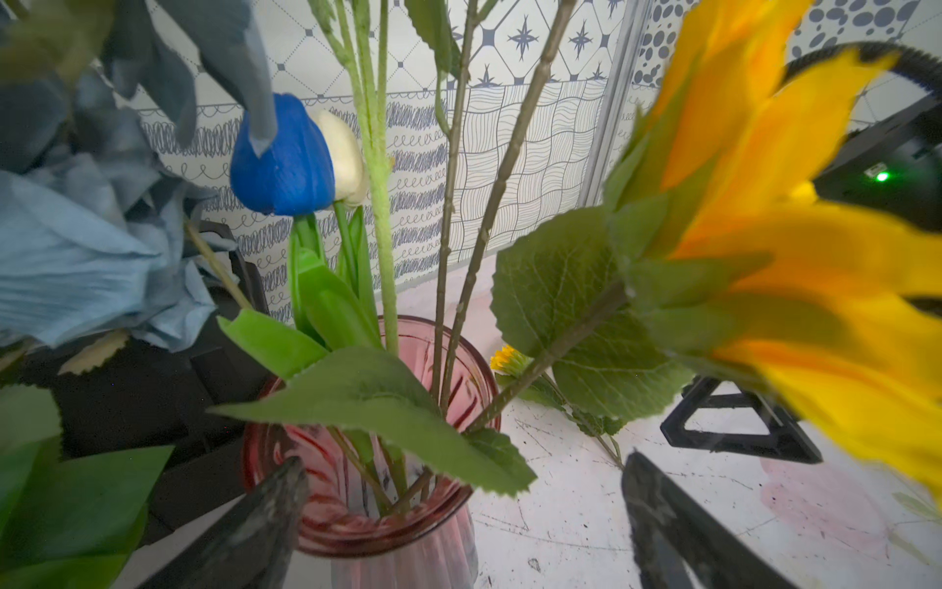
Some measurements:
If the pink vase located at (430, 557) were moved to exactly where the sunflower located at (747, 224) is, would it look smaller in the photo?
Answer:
no
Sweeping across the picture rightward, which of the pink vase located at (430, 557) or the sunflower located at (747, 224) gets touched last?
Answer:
the sunflower
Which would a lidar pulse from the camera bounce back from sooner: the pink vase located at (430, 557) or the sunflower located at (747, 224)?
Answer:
the sunflower
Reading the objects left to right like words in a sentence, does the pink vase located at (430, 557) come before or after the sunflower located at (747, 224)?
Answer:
before
